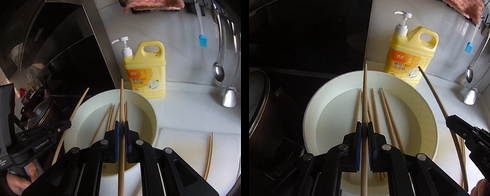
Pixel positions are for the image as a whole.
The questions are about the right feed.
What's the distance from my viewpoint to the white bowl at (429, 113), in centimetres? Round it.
25 centimetres
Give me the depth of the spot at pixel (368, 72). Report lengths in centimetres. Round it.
30 centimetres
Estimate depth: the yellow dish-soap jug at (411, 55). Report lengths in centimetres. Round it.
28 centimetres
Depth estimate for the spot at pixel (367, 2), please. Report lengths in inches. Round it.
8 inches
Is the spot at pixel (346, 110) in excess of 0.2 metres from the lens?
Yep
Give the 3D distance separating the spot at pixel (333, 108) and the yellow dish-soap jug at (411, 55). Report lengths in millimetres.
248 millimetres
